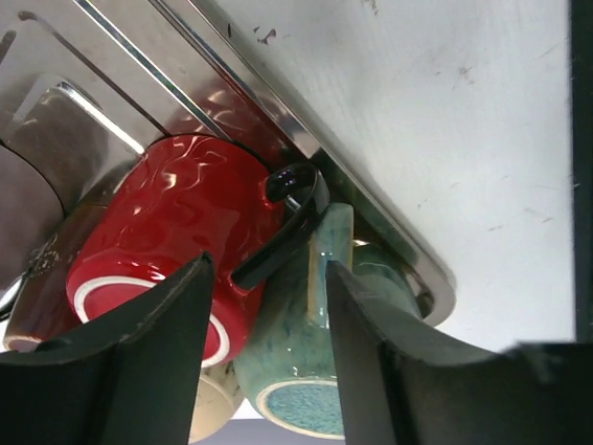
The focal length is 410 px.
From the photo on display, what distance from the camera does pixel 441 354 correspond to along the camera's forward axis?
68 millimetres

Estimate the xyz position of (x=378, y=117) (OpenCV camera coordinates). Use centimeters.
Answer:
(3.7, -4.8, 18.8)

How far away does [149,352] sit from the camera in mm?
85

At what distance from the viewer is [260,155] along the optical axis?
0.209m

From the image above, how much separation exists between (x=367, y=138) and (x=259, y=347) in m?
0.112

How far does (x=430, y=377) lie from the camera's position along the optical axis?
0.156ft

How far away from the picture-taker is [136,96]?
0.196m

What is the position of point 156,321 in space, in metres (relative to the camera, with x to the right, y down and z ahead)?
(-0.031, 0.022, 0.090)

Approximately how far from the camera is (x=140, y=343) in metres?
0.080

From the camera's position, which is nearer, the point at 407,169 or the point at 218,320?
the point at 218,320

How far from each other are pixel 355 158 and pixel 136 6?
0.387 ft

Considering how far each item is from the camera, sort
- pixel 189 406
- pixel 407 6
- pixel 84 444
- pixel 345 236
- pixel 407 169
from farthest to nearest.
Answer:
pixel 407 169
pixel 345 236
pixel 407 6
pixel 189 406
pixel 84 444

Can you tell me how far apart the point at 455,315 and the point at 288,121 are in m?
0.178

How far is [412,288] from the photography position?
0.254m

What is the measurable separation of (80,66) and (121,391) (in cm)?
17.3

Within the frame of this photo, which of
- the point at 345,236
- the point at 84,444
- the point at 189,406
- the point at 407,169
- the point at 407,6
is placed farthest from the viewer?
the point at 407,169

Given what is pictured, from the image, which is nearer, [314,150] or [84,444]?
[84,444]

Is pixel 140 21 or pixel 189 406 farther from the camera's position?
pixel 140 21

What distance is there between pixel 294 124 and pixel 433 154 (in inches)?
2.67

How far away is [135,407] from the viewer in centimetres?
7.8

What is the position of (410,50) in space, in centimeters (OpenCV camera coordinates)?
(4.6, -6.9, 16.6)

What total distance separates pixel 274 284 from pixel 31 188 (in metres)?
0.155

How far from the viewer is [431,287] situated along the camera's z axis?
9.77 inches
